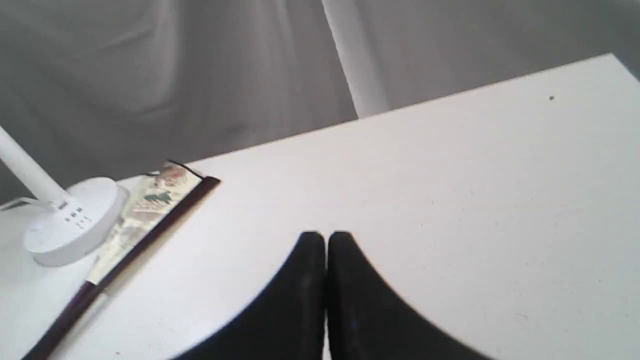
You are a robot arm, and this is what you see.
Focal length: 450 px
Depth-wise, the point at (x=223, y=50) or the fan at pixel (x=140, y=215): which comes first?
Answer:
the fan at pixel (x=140, y=215)
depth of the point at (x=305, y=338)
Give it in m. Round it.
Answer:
around 0.07 m
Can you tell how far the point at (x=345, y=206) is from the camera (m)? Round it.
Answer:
around 0.52 m
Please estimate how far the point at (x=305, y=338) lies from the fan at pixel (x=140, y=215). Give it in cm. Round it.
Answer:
around 65 cm
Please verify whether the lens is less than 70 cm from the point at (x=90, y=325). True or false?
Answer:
true
